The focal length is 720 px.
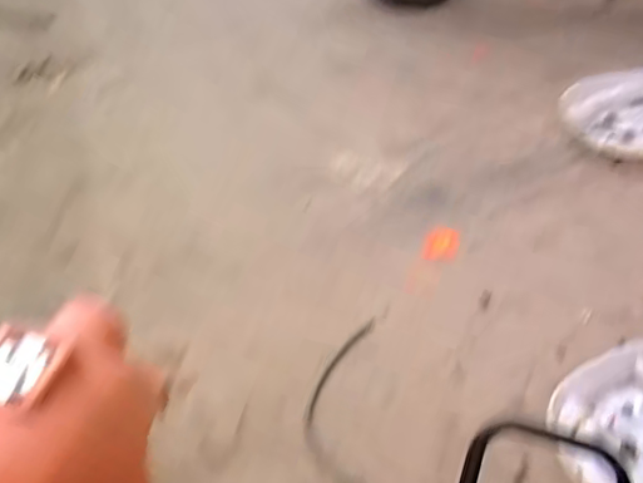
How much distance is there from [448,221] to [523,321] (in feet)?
0.721

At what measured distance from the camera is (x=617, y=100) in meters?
1.359

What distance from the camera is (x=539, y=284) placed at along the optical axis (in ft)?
3.367

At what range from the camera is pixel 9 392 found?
0.519 m

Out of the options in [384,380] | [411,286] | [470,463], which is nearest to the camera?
[470,463]

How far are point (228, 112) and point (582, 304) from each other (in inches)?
33.74

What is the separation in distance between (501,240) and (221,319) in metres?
0.436

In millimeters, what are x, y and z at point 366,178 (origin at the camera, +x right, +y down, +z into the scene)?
(84, -114, 1303)

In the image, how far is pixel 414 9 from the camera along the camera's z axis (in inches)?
74.09

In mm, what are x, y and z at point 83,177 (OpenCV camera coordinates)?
(-432, -122, 1417)

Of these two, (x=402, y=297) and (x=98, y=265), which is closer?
(x=402, y=297)

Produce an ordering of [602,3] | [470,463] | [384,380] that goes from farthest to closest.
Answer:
[602,3] > [384,380] > [470,463]

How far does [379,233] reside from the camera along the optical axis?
112.7 cm

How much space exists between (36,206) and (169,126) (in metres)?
0.281

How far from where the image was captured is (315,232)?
1.165 meters

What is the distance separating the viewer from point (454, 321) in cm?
100.5

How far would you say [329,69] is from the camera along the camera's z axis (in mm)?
1749

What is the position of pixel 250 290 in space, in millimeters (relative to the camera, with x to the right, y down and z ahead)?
(-103, 72, 1122)

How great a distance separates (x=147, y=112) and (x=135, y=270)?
0.446m

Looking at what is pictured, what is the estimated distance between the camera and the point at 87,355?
0.573 meters

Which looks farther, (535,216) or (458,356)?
(535,216)

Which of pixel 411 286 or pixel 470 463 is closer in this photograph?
pixel 470 463

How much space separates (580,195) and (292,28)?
88.3cm
